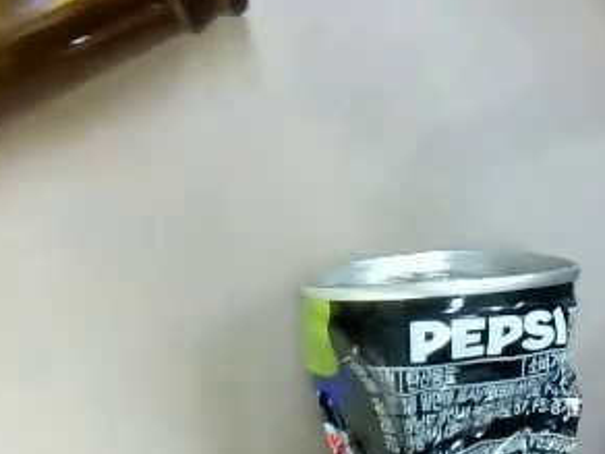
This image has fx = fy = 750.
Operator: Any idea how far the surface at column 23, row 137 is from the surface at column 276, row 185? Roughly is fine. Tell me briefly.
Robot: Estimated: 6 cm.
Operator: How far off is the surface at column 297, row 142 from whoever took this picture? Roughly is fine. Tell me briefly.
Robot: Somewhere near 16 cm.
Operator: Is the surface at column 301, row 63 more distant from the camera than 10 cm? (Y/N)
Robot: Y.
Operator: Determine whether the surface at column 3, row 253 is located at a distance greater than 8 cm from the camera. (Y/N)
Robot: Y.
